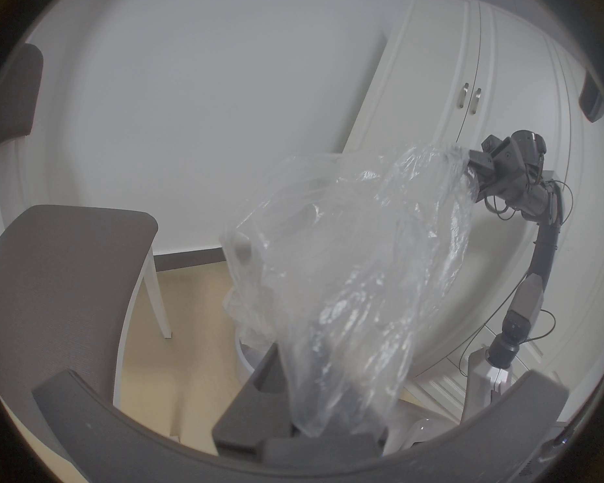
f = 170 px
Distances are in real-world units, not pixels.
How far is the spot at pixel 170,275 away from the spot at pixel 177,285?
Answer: Roughly 2.8 in
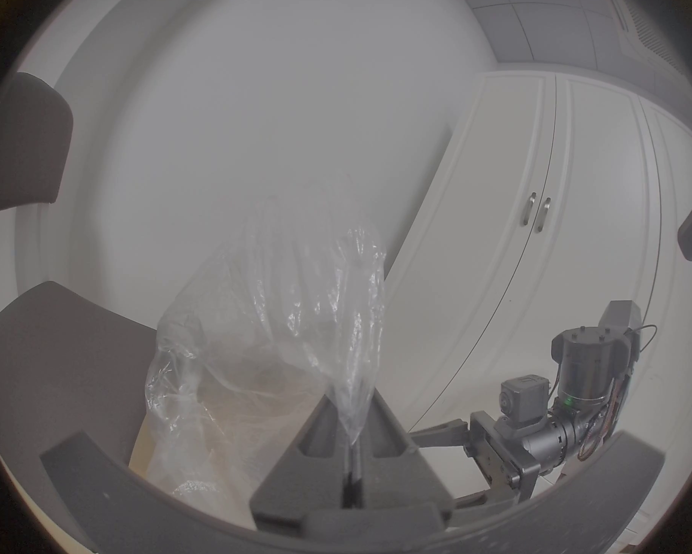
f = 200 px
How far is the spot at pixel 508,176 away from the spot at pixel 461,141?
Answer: Roughly 10.5 in
